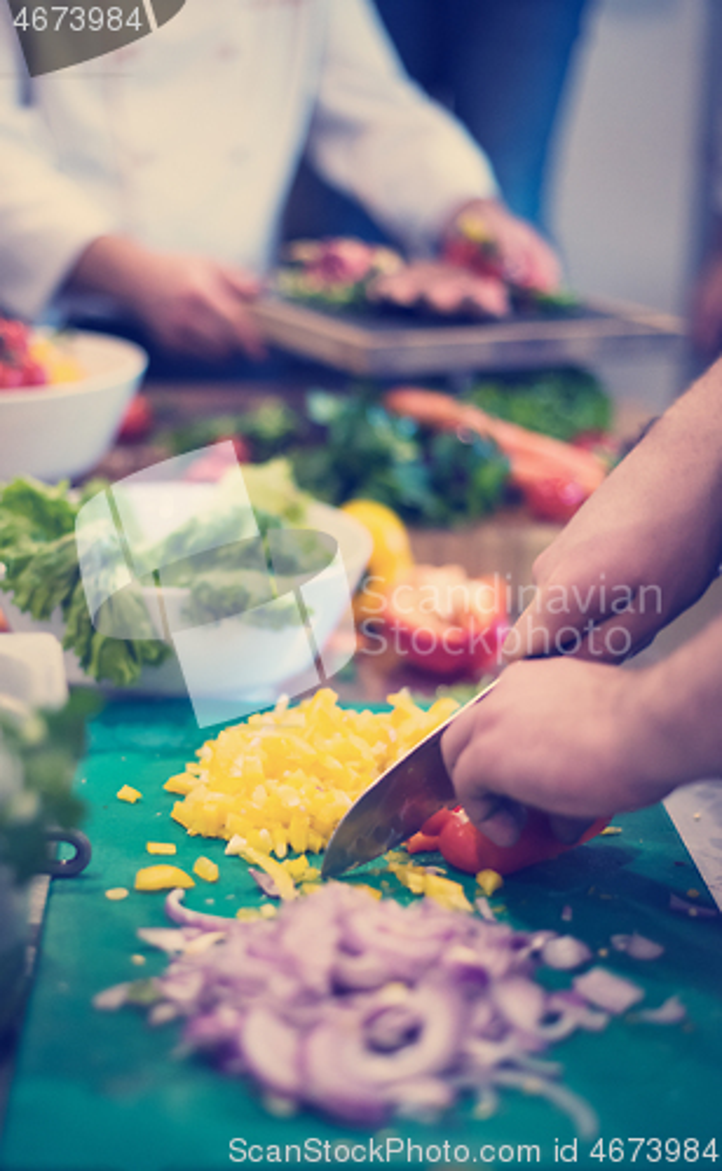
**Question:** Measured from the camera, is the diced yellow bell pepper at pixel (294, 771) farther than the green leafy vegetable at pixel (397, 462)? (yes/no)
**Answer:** no

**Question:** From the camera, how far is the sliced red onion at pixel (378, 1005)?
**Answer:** 27 inches

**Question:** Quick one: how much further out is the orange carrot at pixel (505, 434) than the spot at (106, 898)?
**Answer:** 22 inches

